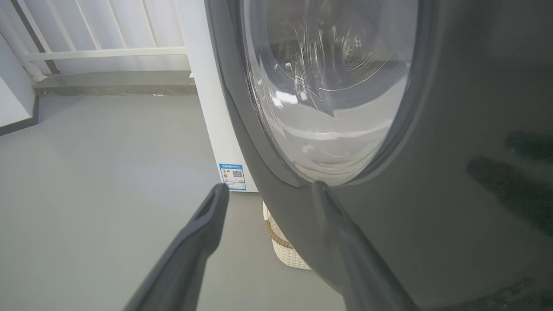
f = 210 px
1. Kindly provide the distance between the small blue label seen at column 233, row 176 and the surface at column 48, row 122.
119.3 centimetres
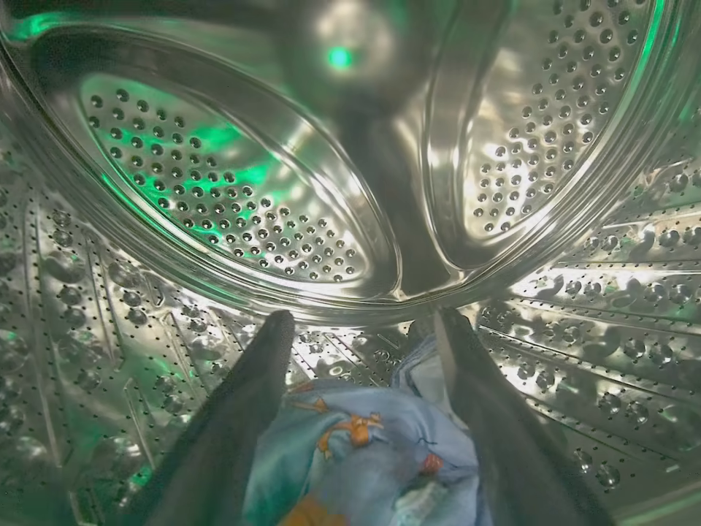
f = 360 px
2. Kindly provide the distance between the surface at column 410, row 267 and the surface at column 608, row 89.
20.1 centimetres
